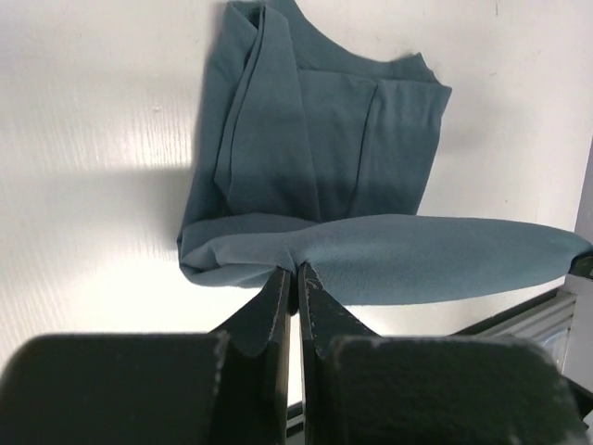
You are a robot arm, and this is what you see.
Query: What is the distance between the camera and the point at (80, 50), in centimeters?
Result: Estimated at 22.7 cm.
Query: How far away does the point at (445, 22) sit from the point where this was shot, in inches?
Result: Roughly 14.3 in.
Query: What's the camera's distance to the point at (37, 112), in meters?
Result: Depth: 0.225 m.
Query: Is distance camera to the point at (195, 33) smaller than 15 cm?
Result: no
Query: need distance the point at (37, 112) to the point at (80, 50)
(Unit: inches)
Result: My estimate is 1.9 in.
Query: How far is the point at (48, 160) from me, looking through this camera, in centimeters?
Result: Somewhere near 23.4 cm.
